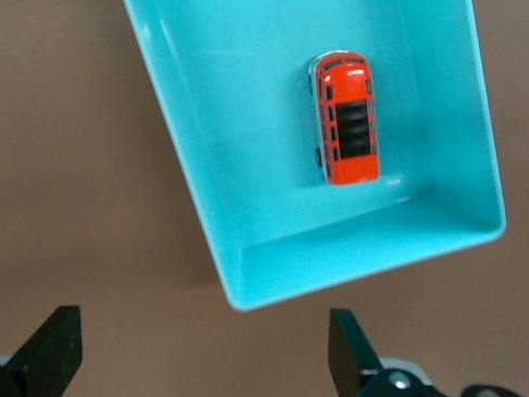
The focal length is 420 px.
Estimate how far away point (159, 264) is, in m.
0.46
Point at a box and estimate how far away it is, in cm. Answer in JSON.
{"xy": [213, 229], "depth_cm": 36.7}
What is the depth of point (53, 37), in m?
0.40
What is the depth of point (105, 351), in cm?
48.2
